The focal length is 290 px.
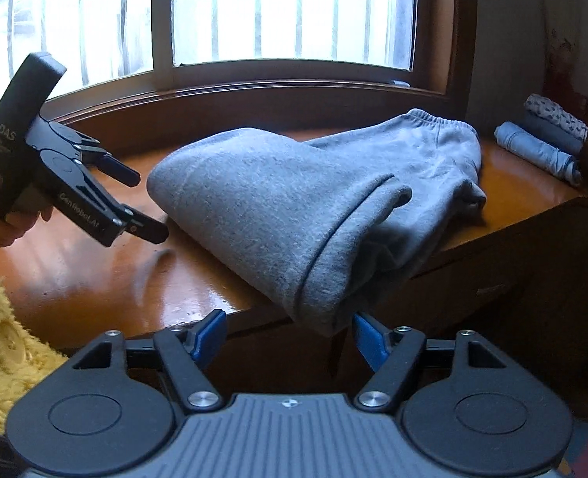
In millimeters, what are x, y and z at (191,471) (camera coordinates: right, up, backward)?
(-17, -38, -34)

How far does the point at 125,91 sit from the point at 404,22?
73.3 centimetres

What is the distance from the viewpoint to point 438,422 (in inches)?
1.75

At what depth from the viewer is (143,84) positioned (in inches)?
18.78

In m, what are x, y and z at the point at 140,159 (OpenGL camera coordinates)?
(-0.241, 0.127, -0.398)

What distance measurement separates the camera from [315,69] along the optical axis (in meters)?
0.582

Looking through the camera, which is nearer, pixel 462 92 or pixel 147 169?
pixel 147 169

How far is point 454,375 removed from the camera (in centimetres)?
6.0

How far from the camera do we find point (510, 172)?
1.411ft

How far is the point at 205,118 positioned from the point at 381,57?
517 mm

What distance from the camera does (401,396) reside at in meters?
0.059

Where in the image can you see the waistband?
(438, 120)

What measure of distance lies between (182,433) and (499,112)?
1.068m

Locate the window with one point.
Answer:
[286, 27]

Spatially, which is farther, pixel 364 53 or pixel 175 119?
pixel 364 53

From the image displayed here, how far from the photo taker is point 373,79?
2.088 ft

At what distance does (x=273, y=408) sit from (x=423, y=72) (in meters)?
0.872

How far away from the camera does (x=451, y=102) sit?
63.5 cm

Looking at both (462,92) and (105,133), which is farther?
(462,92)
